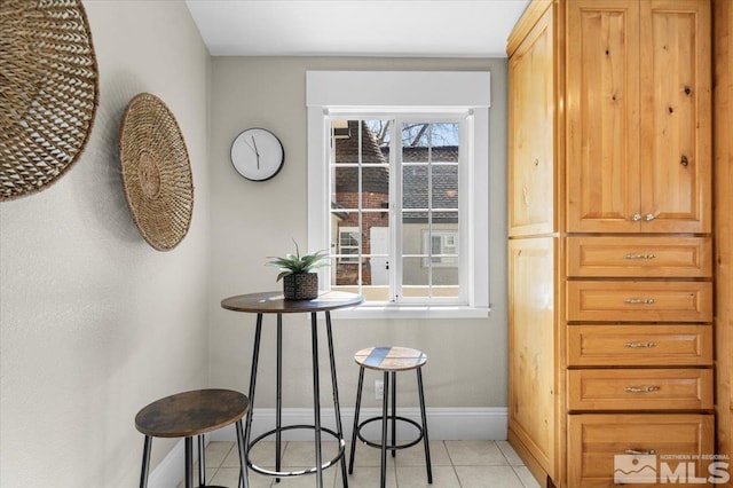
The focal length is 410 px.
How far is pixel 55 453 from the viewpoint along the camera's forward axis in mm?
1261

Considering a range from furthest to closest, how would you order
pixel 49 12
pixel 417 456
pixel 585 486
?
pixel 417 456 > pixel 585 486 > pixel 49 12

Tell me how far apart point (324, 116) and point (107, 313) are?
1616mm

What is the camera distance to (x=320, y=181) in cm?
250

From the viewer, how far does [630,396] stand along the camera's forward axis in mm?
1858

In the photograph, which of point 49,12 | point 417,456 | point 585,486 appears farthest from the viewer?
point 417,456

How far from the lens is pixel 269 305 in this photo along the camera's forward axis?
5.64 feet

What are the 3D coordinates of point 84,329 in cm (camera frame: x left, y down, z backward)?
(96, 29, -139)

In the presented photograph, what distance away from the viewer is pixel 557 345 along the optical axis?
188 centimetres

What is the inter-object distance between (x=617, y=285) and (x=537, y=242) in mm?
400

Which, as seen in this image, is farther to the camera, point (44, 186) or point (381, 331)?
point (381, 331)

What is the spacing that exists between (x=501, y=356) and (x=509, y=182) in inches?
41.9

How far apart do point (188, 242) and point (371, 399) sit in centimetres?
141

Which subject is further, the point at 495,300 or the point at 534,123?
the point at 495,300

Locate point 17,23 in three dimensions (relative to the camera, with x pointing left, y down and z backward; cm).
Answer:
(87, -55, -102)

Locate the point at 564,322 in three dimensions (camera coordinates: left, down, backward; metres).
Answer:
(-0.90, 0.36, -1.87)

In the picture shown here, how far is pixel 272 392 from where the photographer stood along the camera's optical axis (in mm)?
2512

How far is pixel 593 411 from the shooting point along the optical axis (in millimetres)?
1856

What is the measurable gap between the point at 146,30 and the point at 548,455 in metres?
2.68

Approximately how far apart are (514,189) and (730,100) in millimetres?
993

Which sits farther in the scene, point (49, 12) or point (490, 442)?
point (490, 442)

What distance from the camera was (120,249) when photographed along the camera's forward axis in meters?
1.61

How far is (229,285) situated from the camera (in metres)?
2.50
